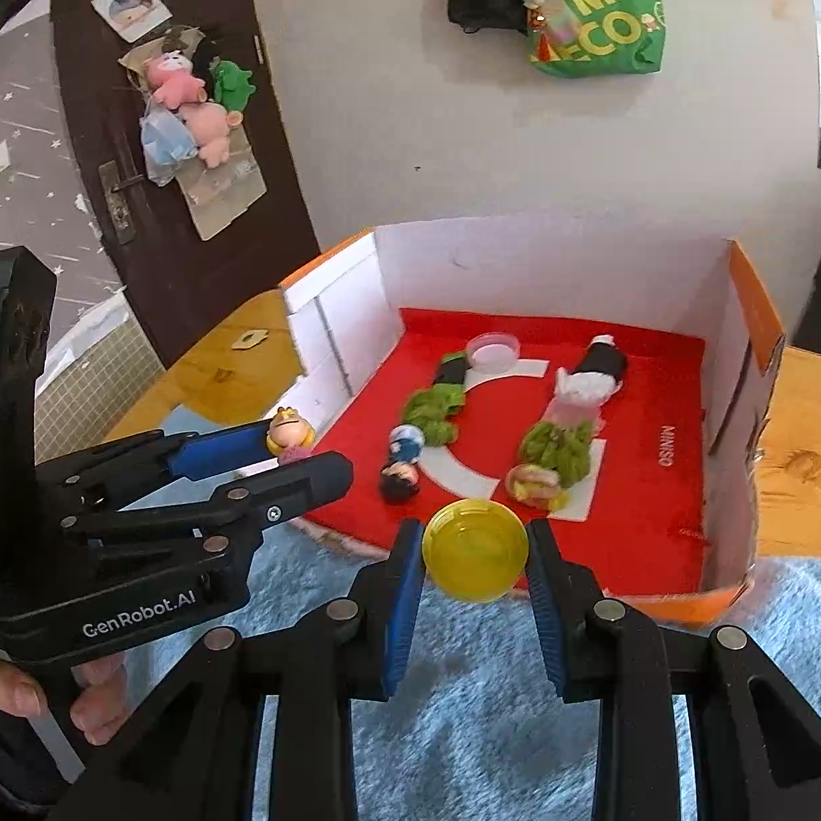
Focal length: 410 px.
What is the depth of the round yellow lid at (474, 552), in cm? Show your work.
Actual size ≈ 2.8 cm
Opposite edges: (467, 602), (482, 499)
Size in the image = √((482 − 467)² + (602 − 499)²) = 104 px
Distance from the camera = focal length × actual size ÷ size in the image = 410 × 2.8 ÷ 104 = 11.0 cm
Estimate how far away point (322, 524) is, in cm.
21.3
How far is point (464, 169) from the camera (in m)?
1.003
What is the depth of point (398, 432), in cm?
23.3
